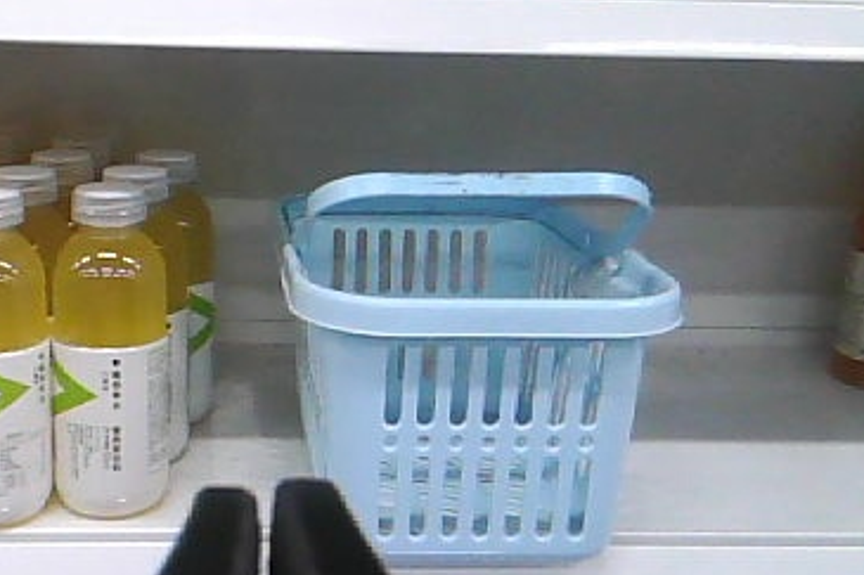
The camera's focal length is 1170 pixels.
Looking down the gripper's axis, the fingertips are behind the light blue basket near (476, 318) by forty centimetres.
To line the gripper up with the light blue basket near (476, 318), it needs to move eleven centimetres to the right.
